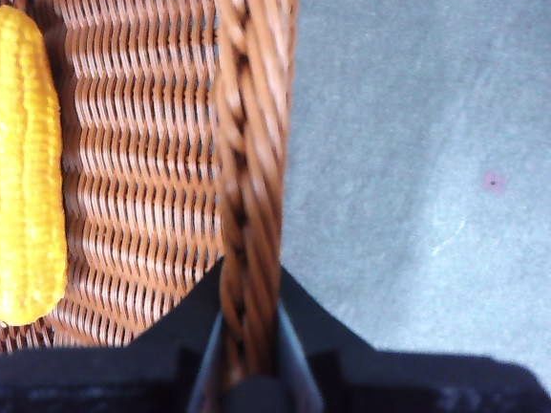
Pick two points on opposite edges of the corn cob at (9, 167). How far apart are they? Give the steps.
Physical size ≈ 14.5 cm
Edges: (9, 6), (9, 325)
Apparent size = 325 - 6 = 319 px
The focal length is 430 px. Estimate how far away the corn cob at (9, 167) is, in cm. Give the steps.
Distance = focal length × physical size / apparent size = 430 × 14.5 / 319 = 19.5 cm
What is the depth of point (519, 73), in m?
0.216
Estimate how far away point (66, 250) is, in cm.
21.2
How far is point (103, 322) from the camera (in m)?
0.206
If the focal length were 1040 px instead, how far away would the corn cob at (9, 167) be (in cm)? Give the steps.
Distance = focal length × physical size / apparent size = 1040 × 14.5 / 319 = 47.3 cm
